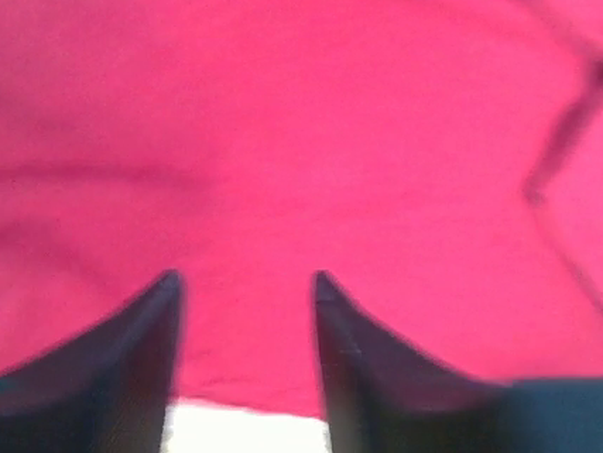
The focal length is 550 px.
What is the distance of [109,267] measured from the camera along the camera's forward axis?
0.789ft

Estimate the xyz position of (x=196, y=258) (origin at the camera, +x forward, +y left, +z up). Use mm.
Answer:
(259, 49, -15)

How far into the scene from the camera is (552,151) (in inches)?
13.43

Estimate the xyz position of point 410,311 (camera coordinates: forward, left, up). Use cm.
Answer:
(33.8, -6.5, -5.1)

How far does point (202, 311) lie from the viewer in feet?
0.890

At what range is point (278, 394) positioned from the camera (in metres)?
0.316

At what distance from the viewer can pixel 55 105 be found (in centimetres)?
20.5

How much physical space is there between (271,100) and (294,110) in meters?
0.013

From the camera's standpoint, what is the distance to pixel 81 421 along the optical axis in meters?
0.066

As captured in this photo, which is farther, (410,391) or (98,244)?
(98,244)

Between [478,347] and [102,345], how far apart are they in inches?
13.06

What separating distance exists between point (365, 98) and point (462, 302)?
0.519 ft

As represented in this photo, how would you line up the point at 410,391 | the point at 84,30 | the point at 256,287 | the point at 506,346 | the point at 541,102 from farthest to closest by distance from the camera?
the point at 506,346
the point at 541,102
the point at 256,287
the point at 84,30
the point at 410,391

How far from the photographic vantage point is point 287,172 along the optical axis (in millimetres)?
263

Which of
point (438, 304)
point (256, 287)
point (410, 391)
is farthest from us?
point (438, 304)

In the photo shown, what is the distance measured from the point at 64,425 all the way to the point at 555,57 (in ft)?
1.061

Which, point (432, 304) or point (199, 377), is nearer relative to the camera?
point (199, 377)

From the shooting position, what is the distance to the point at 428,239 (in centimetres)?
32.3

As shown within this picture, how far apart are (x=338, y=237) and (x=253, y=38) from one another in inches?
4.42

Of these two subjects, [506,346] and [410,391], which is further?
[506,346]

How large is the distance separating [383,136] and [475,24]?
7.2cm

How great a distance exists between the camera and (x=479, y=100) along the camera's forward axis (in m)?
0.300

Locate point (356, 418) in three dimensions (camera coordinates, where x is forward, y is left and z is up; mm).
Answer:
(69, -7, -24)
